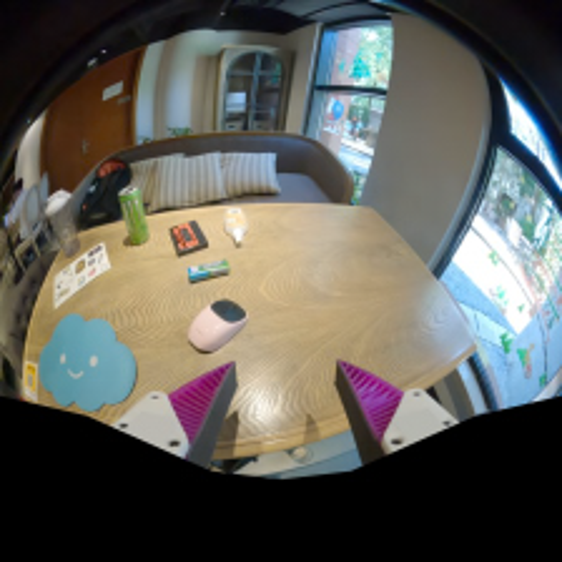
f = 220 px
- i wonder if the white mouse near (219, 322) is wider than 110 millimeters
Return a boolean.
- false
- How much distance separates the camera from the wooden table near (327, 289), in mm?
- ~439 millimeters
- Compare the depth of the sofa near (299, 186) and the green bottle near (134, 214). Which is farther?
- the sofa
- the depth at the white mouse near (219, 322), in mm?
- ~321 millimeters
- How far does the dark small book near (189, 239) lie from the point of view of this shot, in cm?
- ~48.7 centimeters
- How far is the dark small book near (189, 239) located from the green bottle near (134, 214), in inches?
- ~6.3 inches
